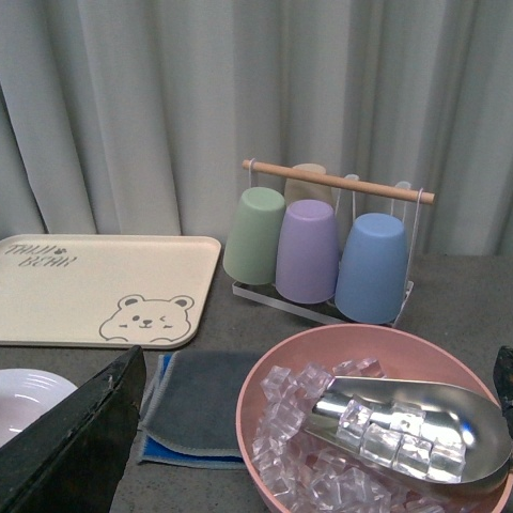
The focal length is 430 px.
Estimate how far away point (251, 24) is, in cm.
55.3
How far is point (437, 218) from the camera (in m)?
0.73
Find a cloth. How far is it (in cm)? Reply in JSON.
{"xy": [188, 406], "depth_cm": 42.8}
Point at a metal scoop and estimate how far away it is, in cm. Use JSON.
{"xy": [457, 410], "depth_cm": 31.2}
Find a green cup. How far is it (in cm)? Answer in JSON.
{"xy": [250, 251], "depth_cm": 51.8}
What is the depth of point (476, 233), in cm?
70.9
